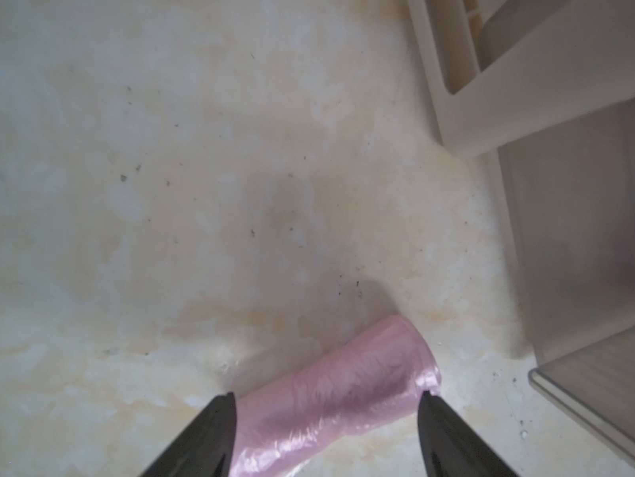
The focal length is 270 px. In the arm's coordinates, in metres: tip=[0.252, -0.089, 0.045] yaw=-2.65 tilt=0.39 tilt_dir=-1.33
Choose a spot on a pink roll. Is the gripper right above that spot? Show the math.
Pink roll: pixel (345, 383)
Where the gripper would land: (315, 374)
Gap right in the image ≈ 0.012 m
Gap up in the image ≈ -0.002 m
Image right, in the arm's axes = (cos(yaw), sin(yaw)) = (cos(-2.65), sin(-2.65)) = (-0.882, -0.472)
Image up, in the arm's axes = (-sin(yaw), cos(yaw)) = (0.472, -0.882)
Move = gap right · image right + gap up · image up = 0.012 · (-0.882, -0.472) + (-0.002) · (0.472, -0.882) = (-0.012, -0.004) m
New position = tip + move = (0.252, -0.089) + (-0.012, -0.004) = (0.240, -0.093) m
Distance to move = √((-0.012)² + (-0.004)²) = 0.013 m
Lined up (within 0.02 m)? 0.013 < 0.02, so yes
